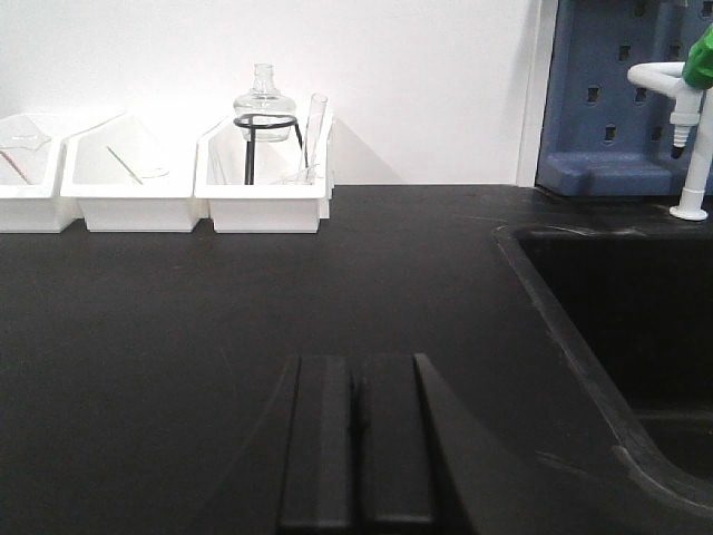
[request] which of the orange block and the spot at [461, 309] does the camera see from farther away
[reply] I can't find the orange block in this picture.
